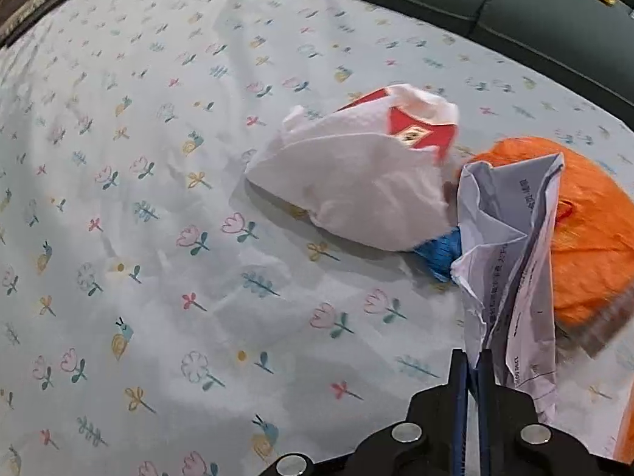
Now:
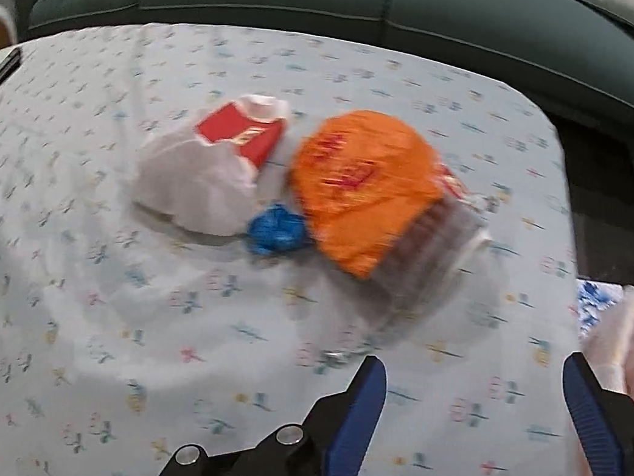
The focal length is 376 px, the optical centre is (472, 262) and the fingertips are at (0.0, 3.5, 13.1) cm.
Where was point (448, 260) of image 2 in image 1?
out of view
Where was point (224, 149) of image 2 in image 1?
[417, 154]
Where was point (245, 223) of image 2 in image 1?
[420, 242]
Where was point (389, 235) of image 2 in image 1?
[611, 292]
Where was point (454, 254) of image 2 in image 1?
out of view
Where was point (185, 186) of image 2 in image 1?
[353, 186]
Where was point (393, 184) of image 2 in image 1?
[593, 232]
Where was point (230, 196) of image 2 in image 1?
[413, 210]
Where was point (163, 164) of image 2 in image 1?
[326, 154]
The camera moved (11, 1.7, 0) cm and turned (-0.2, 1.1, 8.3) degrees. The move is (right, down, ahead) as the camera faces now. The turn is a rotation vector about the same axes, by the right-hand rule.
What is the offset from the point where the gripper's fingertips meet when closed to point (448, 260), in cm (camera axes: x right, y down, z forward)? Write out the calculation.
Match in image 1: out of view, so can't triangulate
Depth ≈ 20.8 cm
Right of the camera = (x − centre x) × depth / focal length = (448 − 472) × 20.8 / 376 = -1.3 cm
Down from the camera = (y − centre y) × depth / focal length = (260 − 262) × 20.8 / 376 = -0.1 cm
Offset = (right, down, depth) − fingertips = (-1.3, -0.1, 20.8) − (0.0, 3.5, 13.1) = (-1.3, -3.6, 7.7) cm
Between the fingers? no
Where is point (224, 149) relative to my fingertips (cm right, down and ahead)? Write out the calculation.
Match in image 1: (417, 154)
Lens distortion: too large to triangulate
Depth ≈ 18.0 cm
Right of the camera ≈ -14.7 cm
Down from the camera ≈ -6.7 cm
Offset = (right, down, depth) − fingertips = (-14.7, -6.7, 18.0) − (0.0, 3.5, 13.1) = (-14.7, -10.2, 4.9) cm
Between the fingers? no
